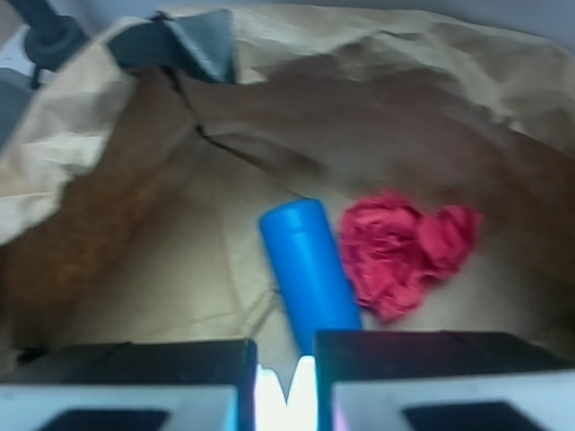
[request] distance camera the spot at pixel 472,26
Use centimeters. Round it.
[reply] It's 12 cm away.
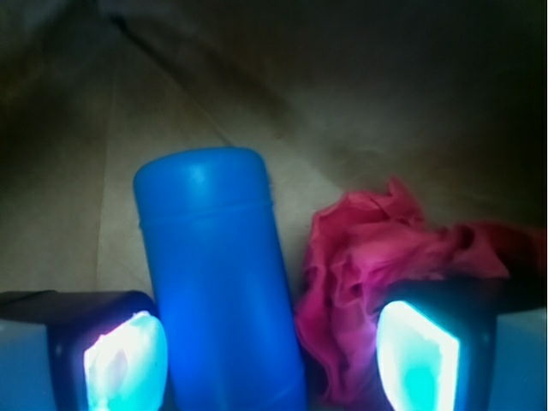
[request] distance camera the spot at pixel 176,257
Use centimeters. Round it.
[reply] It's 7 cm away.
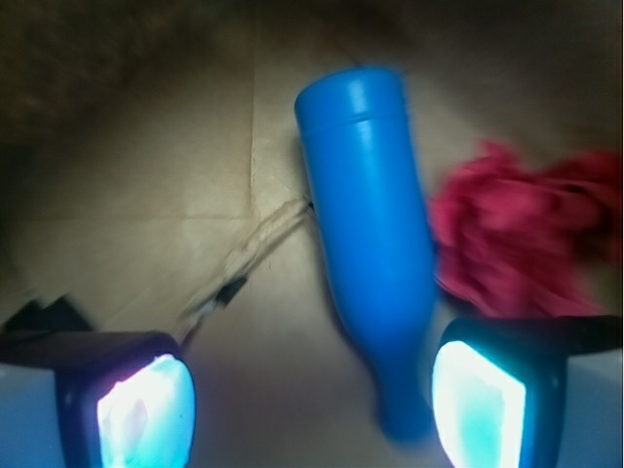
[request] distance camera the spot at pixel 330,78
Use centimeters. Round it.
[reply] It's 9 cm away.
